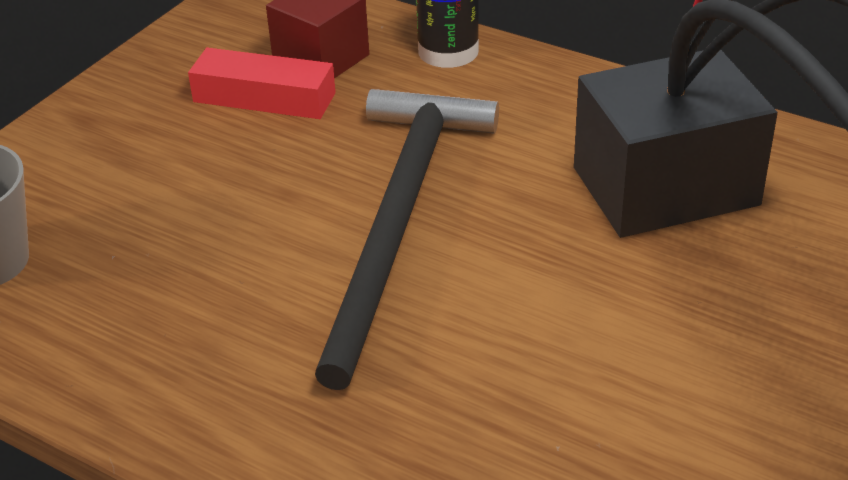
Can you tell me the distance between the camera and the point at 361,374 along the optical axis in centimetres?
89.3

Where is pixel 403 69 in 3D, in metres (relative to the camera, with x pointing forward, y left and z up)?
(1.181, 0.019, 0.155)

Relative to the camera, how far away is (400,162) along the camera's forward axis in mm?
1036

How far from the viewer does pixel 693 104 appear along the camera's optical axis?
965mm

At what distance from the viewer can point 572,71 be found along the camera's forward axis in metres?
1.169

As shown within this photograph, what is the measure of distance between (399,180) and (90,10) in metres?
1.750

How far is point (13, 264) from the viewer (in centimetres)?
97.3

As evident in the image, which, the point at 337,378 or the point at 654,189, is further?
the point at 654,189

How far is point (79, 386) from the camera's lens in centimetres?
89.3

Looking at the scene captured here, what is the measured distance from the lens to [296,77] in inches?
44.06

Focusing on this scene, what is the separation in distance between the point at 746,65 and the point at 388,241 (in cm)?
156.2

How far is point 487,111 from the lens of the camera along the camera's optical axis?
1085 millimetres

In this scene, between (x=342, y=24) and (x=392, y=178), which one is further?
(x=342, y=24)

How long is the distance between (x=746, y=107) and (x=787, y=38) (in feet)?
0.735

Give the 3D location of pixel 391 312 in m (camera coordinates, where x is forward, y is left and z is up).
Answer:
(0.939, 0.023, -0.052)

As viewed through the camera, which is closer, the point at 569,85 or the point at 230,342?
the point at 230,342

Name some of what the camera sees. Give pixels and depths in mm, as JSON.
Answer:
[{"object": "hammer", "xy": [393, 214], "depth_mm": 984}]

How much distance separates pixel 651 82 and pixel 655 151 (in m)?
0.070
